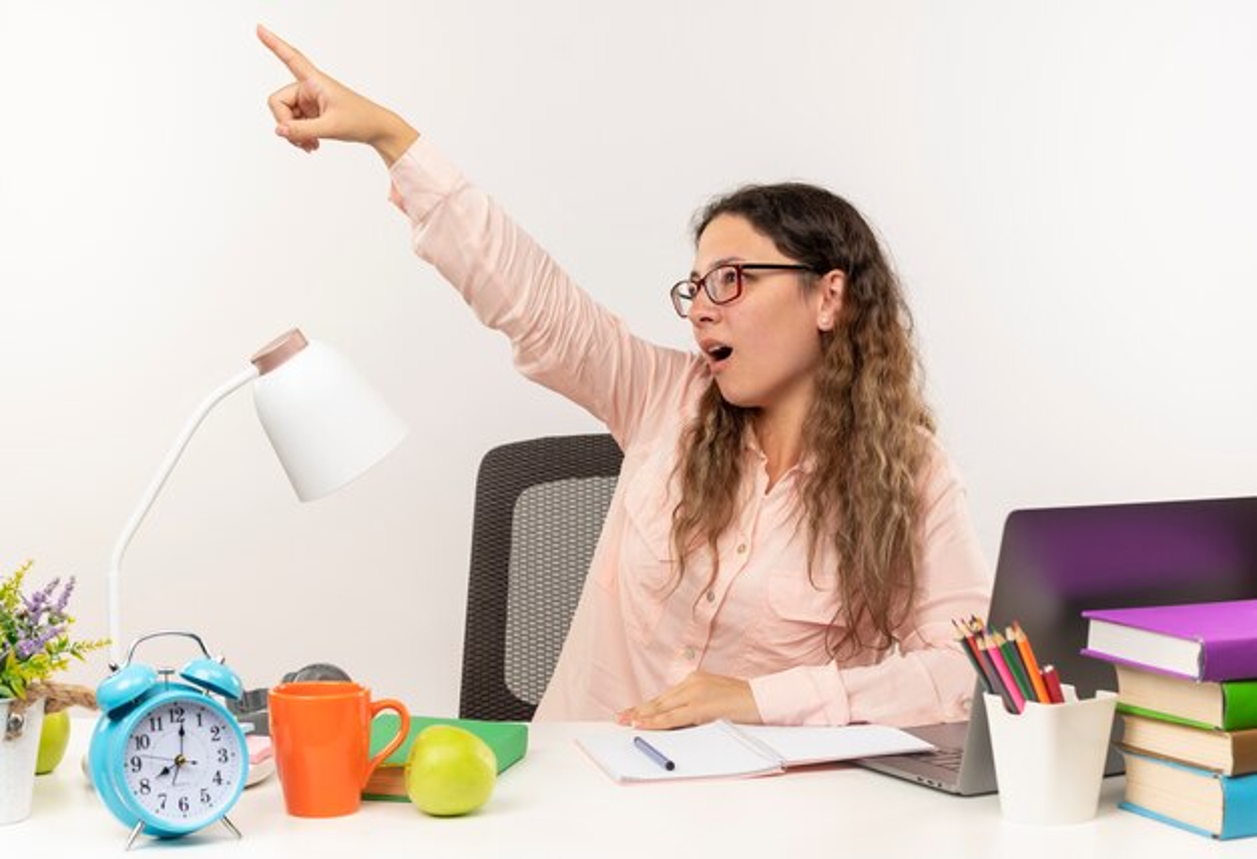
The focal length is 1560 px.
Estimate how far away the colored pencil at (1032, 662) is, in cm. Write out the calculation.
Opposite edges: (1014, 622), (1046, 703)
Physical size across the line of sight ≈ 8.0 cm
Apparent size = √((1046 − 1014)² + (703 − 622)²) = 87 px
Depth = focal length × physical size / apparent size = 1560 × 8.0 / 87 = 143.4 cm
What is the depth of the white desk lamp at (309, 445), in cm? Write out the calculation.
Opposite edges: (110, 657), (407, 430)
Physical size across the line of sight ≈ 34.6 cm
Apparent size = √((407 − 110)² + (657 − 430)²) = 374 px
Depth = focal length × physical size / apparent size = 1560 × 34.6 / 374 = 144.3 cm
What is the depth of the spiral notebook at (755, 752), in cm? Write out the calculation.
Opposite edges: (586, 757), (922, 738)
Physical size across the line of sight ≈ 35.5 cm
Apparent size = √((922 − 586)² + (757 − 738)²) = 337 px
Depth = focal length × physical size / apparent size = 1560 × 35.5 / 337 = 164.3 cm
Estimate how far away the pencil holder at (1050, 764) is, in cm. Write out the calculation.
Opposite edges: (1062, 685), (1062, 826)
Physical size across the line of sight ≈ 12.9 cm
Apparent size = 826 − 685 = 141 px
Depth = focal length × physical size / apparent size = 1560 × 12.9 / 141 = 142.7 cm
